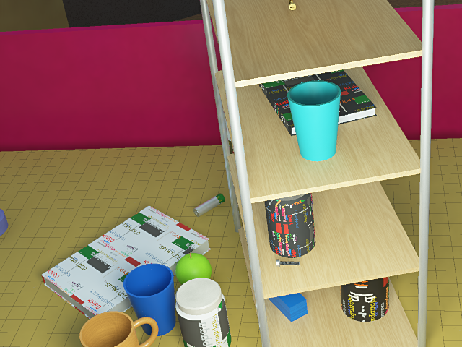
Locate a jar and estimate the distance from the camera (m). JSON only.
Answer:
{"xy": [203, 314], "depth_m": 1.109}

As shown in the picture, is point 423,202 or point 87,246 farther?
point 87,246

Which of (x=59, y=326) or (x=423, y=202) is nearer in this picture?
(x=423, y=202)

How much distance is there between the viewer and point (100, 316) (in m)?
1.154

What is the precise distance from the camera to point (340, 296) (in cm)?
123.0

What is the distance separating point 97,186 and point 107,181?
0.023m

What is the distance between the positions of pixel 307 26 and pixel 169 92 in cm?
80.3

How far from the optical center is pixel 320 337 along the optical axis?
1.164 metres

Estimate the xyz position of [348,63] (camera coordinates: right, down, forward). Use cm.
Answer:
(13.0, -12.2, 85.3)

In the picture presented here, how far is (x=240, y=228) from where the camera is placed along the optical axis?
4.620 ft

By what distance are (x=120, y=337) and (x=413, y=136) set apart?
834 mm

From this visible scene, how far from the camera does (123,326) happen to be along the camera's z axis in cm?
116.5

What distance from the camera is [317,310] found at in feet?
3.974

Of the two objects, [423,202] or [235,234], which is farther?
[235,234]

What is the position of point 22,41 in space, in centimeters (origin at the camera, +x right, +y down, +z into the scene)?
(-45.9, -29.1, 169.6)

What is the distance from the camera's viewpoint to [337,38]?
90.8 cm

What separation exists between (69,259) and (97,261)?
53mm

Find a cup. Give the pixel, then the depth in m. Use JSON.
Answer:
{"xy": [156, 303], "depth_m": 1.169}

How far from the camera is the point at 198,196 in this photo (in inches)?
59.98
